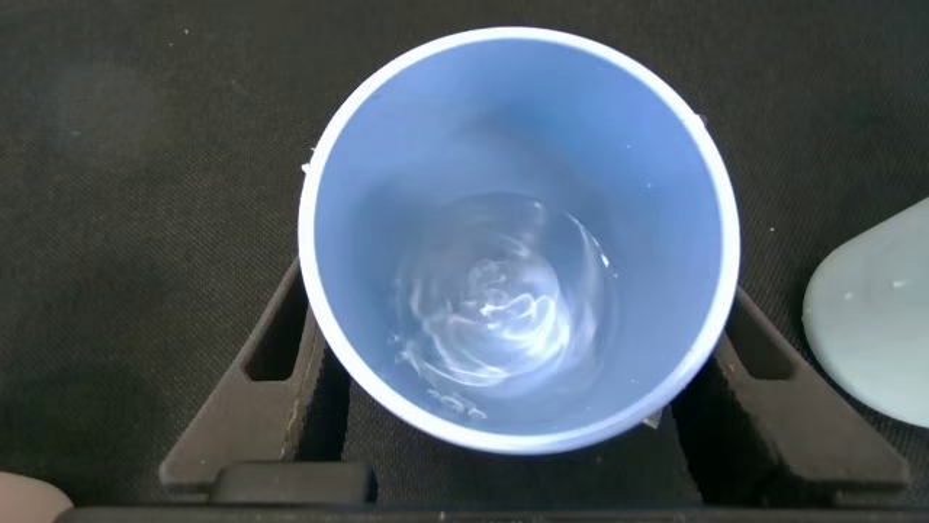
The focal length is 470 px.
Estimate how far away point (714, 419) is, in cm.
8.1
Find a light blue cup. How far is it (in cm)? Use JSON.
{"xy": [511, 109], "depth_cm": 10.2}
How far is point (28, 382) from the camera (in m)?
0.182
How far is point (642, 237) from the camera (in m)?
0.102
